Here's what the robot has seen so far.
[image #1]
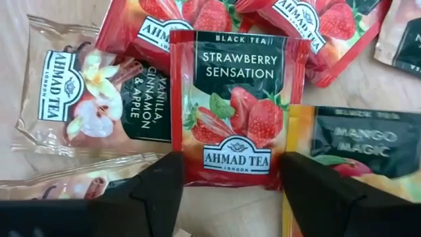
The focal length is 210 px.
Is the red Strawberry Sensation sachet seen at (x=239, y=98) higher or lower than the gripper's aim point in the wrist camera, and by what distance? Estimate: 3 centimetres up.
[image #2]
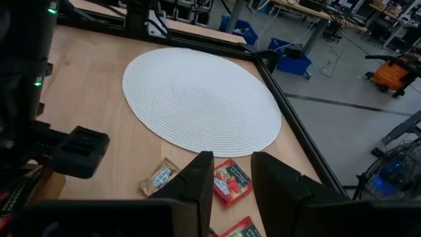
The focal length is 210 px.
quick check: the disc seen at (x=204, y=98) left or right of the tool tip For the disc seen at (x=204, y=98), it's left.
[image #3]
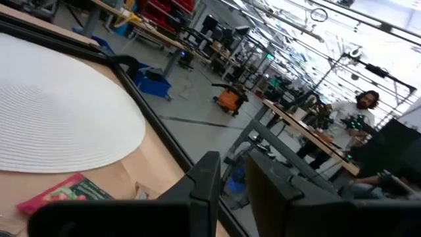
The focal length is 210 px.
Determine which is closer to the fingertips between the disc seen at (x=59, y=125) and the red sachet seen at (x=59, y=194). closer: the red sachet
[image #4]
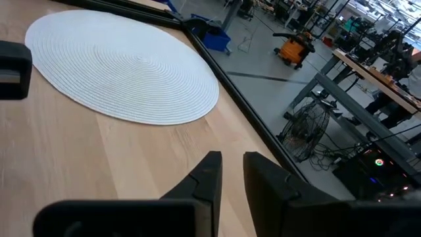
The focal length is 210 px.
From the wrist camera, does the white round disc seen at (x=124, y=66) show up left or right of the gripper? Pretty sure it's left.
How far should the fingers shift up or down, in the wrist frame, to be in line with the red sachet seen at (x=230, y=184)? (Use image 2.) I'd say 16 centimetres down.
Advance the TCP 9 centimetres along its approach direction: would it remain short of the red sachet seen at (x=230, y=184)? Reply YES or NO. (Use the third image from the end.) YES
